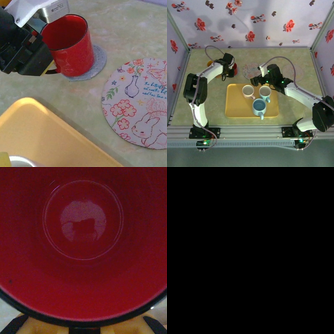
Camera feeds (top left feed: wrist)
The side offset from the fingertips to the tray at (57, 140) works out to 5.3 centimetres to the left.
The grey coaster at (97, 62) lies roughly 27.9 centimetres from the fingertips.
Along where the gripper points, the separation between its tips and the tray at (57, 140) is 14.9 centimetres.
